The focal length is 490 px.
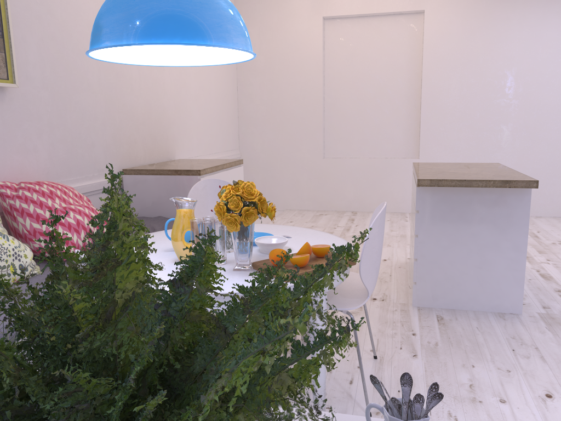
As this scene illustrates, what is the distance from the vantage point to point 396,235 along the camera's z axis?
5.08 m

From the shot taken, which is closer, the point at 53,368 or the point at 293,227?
the point at 53,368

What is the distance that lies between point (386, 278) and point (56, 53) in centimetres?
277

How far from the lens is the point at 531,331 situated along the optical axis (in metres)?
2.74

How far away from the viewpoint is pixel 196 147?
5269mm

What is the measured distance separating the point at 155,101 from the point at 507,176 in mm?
2974

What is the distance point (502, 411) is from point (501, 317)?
106 cm

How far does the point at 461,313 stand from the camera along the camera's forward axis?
3.01 m

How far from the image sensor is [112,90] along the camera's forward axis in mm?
3706

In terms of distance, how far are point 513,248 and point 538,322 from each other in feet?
1.49

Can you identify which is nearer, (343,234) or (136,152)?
(136,152)

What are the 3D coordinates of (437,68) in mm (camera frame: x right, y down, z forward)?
(1905, -1726, 5898)

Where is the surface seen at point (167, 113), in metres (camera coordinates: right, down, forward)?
(-1.07, -0.91, 4.59)

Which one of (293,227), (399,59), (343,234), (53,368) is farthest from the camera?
(399,59)

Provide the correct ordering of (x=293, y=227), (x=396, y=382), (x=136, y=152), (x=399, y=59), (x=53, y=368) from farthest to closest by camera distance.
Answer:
(x=399, y=59), (x=136, y=152), (x=293, y=227), (x=396, y=382), (x=53, y=368)

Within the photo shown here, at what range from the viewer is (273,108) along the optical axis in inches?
254

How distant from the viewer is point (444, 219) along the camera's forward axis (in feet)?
9.84

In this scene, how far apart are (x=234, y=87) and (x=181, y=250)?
15.8 feet

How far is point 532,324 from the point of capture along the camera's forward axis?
2835 mm

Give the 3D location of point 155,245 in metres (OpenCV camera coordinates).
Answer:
(-0.58, 0.16, 2.26)

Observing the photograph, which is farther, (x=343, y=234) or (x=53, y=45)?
(x=343, y=234)

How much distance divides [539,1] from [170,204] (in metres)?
4.79

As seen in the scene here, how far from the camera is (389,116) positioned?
6261mm
